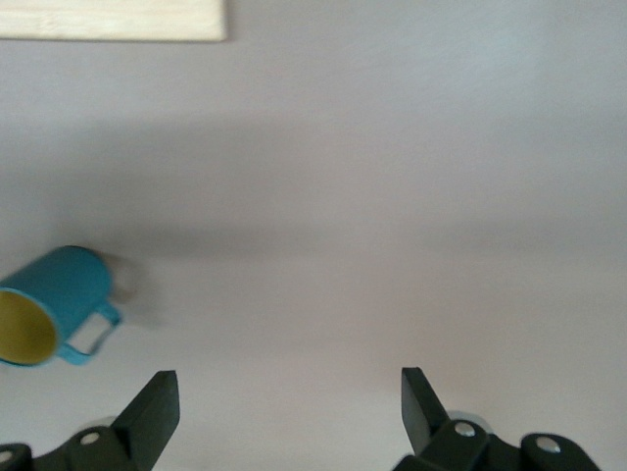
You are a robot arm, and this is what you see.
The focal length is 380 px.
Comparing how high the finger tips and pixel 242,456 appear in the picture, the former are higher.
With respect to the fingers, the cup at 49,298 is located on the left.
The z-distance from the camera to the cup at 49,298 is 32 cm.
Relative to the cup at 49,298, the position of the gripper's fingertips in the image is lower.
